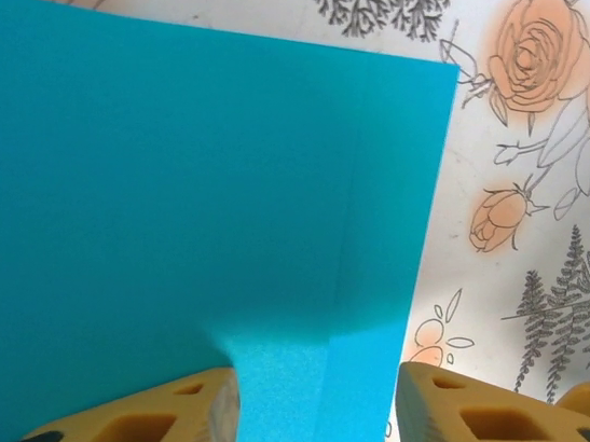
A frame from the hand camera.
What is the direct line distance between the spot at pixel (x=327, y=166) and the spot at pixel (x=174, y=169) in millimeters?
28
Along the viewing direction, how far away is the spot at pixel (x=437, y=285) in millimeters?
108
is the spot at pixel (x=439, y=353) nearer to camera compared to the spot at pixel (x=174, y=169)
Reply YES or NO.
NO.
